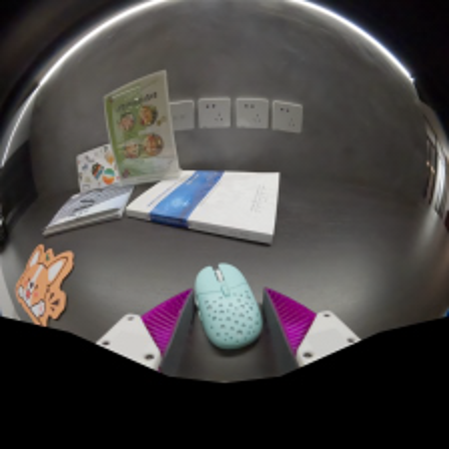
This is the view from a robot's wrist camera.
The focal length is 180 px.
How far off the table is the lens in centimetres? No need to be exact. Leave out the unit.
18
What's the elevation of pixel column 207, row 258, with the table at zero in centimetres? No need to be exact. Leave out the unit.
0
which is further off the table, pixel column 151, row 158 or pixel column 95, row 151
pixel column 95, row 151
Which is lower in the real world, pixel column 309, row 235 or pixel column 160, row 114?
pixel column 309, row 235
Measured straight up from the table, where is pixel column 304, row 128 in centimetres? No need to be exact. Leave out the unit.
16
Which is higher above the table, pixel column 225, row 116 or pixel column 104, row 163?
pixel column 225, row 116
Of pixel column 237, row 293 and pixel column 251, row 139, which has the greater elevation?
pixel column 251, row 139
